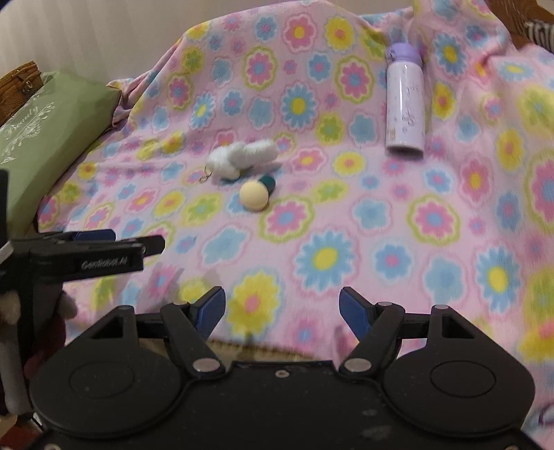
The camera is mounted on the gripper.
Compare the point at (148, 260) with the point at (443, 234): which one is closer to the camera?
a) the point at (148, 260)
b) the point at (443, 234)
Answer: b
How far off is the point at (148, 260) from the point at (488, 126)?
a) 93 centimeters
b) 25 centimeters
c) 181 centimeters
d) 48 centimeters
Answer: d
Who's closer to the camera, the point at (405, 241) or the point at (128, 131)?
a) the point at (405, 241)
b) the point at (128, 131)
Answer: a
How much distance separates the camera from the point at (432, 77)?
a) 64 centimeters
b) 31 centimeters
c) 261 centimeters
d) 129 centimeters
Answer: b
Tell me the distance between the point at (432, 77) and the point at (405, 241).
a) 29 centimeters
b) 52 centimeters
c) 16 centimeters
Answer: a
Give the depth of the point at (488, 126) relative to the camera.
a) 24 centimeters
b) 43 centimeters
Answer: a
How far into the scene is the point at (463, 196), counting from the camera?
a) 44 centimeters
b) 11 centimeters
c) 28 centimeters
d) 18 centimeters
Answer: c
How far apart, point to point, are the point at (463, 196) and the point at (128, 131)?
a) 34 centimeters
b) 68 centimeters
Answer: b
